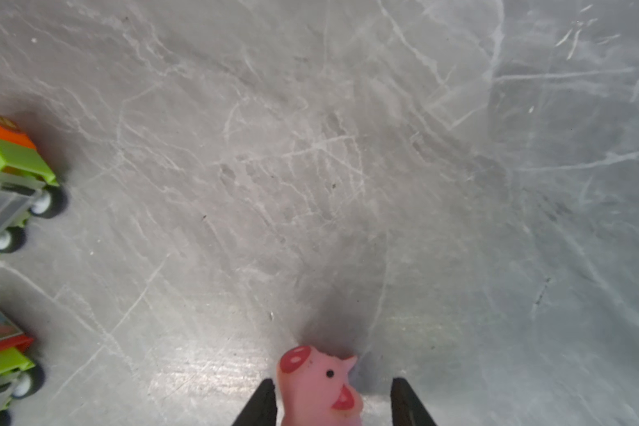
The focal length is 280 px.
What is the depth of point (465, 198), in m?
0.124
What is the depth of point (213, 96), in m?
0.121
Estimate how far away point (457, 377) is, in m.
0.125
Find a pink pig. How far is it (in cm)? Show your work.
Position in the image: (322, 423)
Endpoints: (284, 417), (361, 411)
Apparent size = √((361 − 284)² + (417 − 411)²) = 77 px
True size ≈ 2.7 cm
Distance from the camera = focal length × true size / apparent size = 280 × 2.7 / 77 = 9.8 cm
